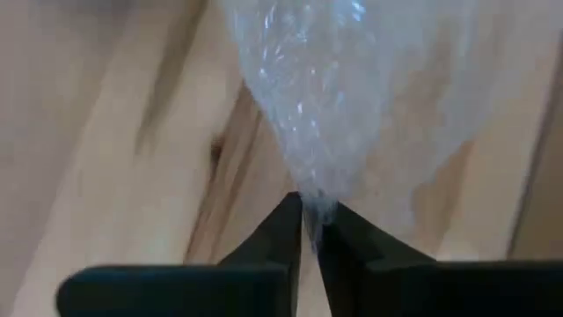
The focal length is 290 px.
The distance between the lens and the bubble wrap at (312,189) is 0.112 meters.
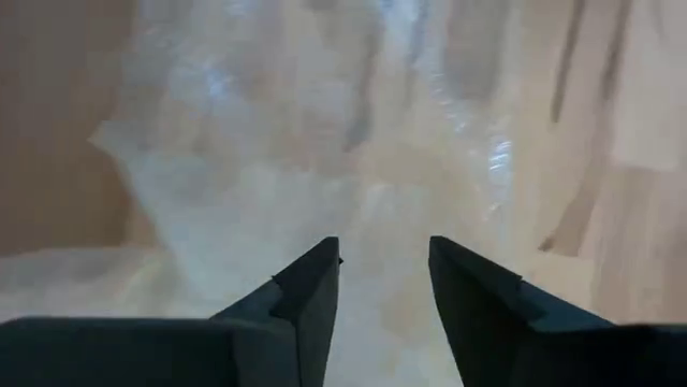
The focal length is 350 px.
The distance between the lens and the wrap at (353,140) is 0.270 meters.
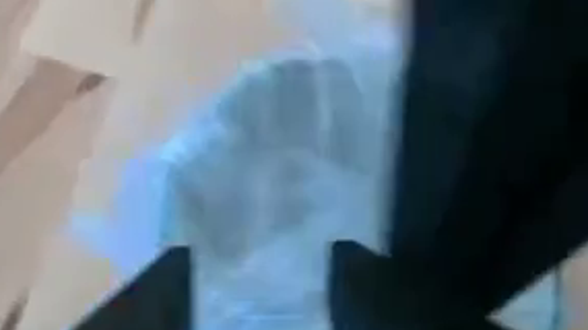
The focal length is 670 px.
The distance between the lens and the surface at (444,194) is 0.093 meters.
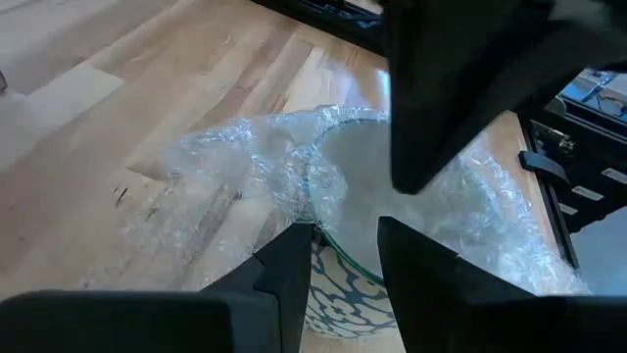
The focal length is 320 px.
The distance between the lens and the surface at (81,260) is 0.173 meters.
